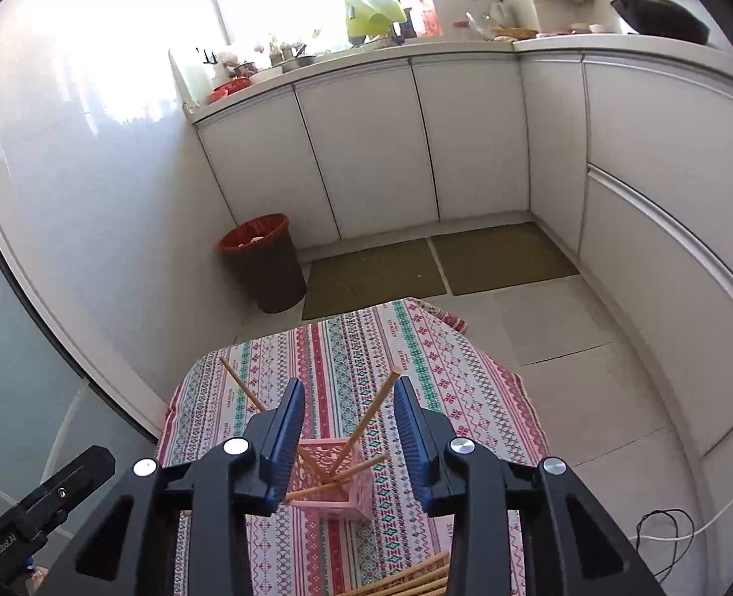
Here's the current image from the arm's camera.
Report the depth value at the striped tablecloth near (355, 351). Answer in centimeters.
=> 51.8 cm
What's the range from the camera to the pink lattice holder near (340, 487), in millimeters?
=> 287 mm
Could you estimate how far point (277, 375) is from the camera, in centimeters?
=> 51.6 cm
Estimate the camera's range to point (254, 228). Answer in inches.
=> 43.6 in
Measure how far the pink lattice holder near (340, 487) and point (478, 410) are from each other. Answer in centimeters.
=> 21.4 cm
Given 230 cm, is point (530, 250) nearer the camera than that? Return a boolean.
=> True
